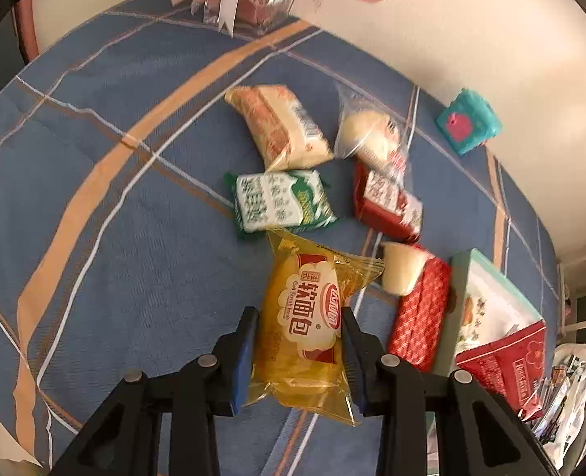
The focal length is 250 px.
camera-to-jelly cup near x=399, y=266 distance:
18 centimeters.
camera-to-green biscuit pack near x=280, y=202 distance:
17 centimeters.
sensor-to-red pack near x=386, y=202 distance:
20 centimeters.
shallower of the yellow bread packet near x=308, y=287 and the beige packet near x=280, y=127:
The yellow bread packet.
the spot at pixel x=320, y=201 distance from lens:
17 centimeters.
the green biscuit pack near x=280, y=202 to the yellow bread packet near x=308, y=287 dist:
8 centimeters.
